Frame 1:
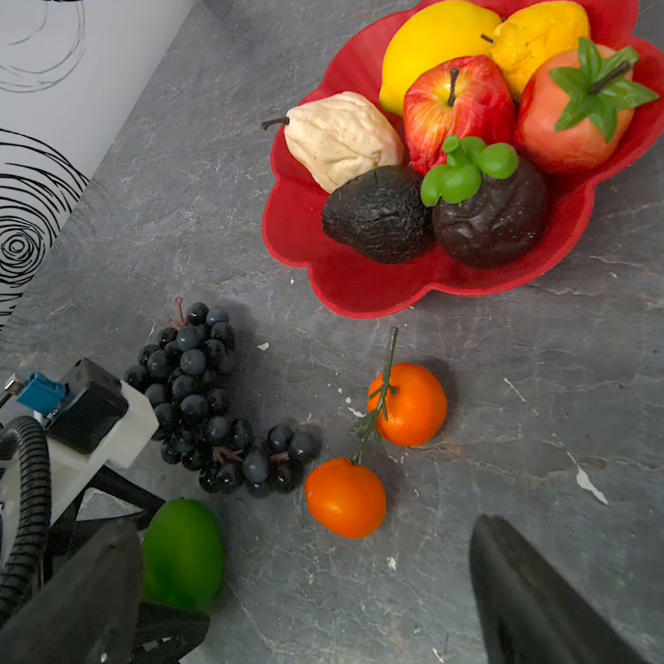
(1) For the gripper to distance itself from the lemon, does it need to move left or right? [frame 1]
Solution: Left
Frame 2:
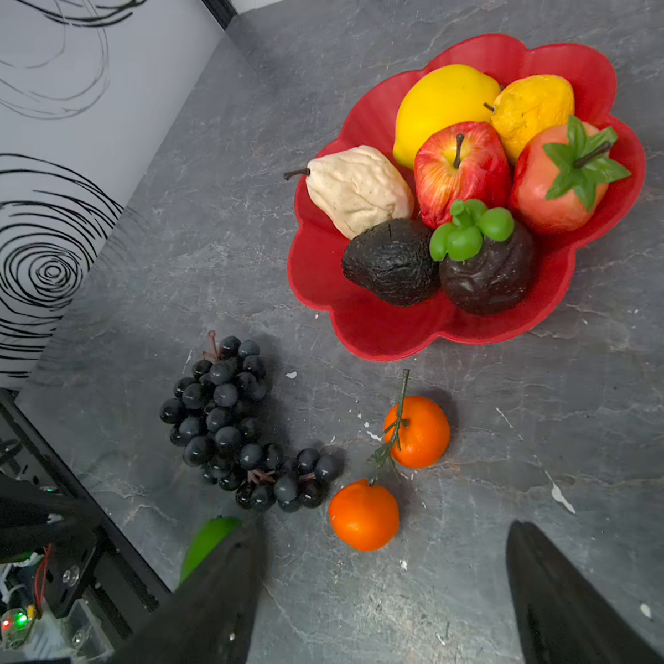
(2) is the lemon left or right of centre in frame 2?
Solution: Right
